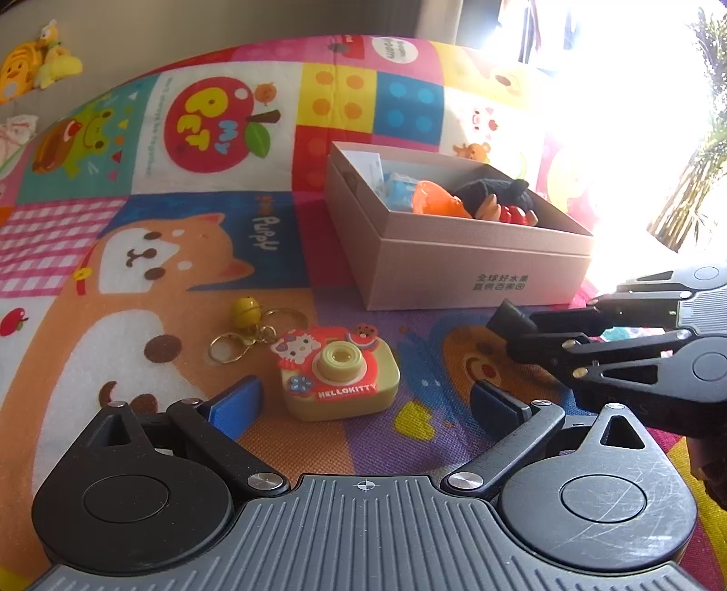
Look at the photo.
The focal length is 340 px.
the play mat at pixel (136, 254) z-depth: 0.229 m
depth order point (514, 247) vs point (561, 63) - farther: point (561, 63)
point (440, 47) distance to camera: 0.427 m
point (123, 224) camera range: 0.265 m
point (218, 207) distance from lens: 0.315 m
